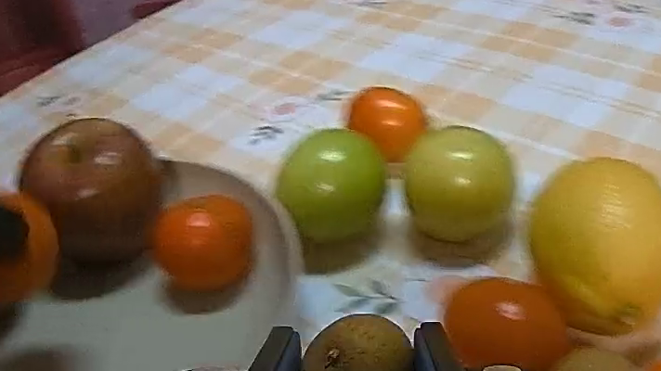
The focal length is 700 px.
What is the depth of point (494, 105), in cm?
36.7
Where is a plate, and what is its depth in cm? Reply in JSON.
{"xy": [111, 327], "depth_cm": 25.9}
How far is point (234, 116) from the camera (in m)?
0.398
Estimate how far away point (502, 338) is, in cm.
20.3
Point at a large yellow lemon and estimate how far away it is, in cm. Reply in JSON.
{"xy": [607, 240], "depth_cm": 20.3}
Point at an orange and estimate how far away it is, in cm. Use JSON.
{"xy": [204, 236], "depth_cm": 25.4}
